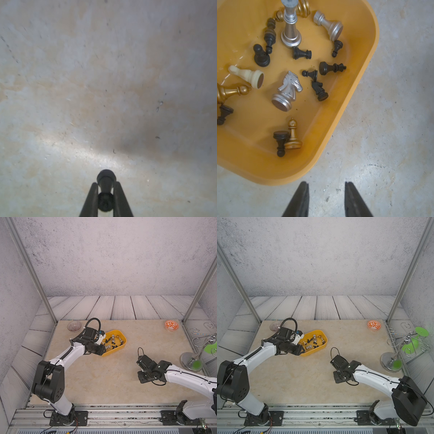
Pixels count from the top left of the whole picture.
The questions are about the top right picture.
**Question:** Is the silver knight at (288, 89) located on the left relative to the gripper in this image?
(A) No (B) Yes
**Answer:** B

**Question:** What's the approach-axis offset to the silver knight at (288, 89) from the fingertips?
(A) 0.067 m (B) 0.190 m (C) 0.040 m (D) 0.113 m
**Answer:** D

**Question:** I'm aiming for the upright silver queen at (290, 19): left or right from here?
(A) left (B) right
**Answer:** A

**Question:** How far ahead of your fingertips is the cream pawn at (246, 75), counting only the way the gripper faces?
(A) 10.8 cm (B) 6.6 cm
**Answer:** A

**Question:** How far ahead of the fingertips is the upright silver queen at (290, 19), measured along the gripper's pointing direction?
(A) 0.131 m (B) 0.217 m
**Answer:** A

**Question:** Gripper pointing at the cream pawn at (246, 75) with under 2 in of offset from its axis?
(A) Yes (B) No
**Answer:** B

